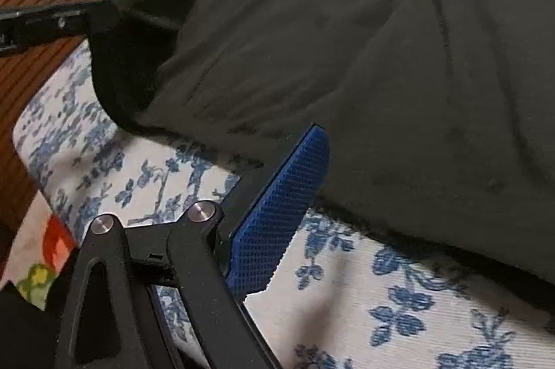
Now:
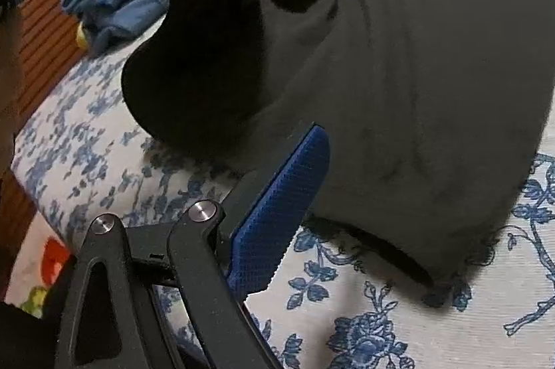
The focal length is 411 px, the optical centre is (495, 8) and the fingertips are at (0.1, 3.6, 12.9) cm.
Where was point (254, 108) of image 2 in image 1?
[308, 97]
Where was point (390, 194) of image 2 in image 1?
[501, 208]
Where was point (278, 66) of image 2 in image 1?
[333, 49]
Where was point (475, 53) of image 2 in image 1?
out of view
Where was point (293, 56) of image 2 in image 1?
[351, 38]
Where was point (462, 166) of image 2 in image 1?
out of view
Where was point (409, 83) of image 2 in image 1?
[498, 75]
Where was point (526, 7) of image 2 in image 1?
out of view
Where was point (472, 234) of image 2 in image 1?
out of view
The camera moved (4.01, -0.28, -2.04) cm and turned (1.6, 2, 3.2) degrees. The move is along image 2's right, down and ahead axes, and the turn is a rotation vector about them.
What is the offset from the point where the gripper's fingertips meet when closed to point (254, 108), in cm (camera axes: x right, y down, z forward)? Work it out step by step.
Match in image 1: (308, 97)
Lens distortion: too large to triangulate
Estimated depth ≈ 19.4 cm
Right of the camera ≈ -13.3 cm
Down from the camera ≈ 5.5 cm
From the fingertips = (right, down, depth) − fingertips = (-13.3, 5.5, 19.4) − (0.1, 3.6, 12.9) = (-13.4, 1.9, 6.5) cm
Between the fingers? no
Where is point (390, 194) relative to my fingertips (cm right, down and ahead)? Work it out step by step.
Match in image 1: (501, 208)
Lens distortion: too large to triangulate
Estimated depth ≈ 13.7 cm
Right of the camera ≈ -3.9 cm
Down from the camera ≈ 6.9 cm
From the fingertips = (right, down, depth) − fingertips = (-3.9, 6.9, 13.7) − (0.1, 3.6, 12.9) = (-4.0, 3.3, 0.8) cm
Between the fingers? no
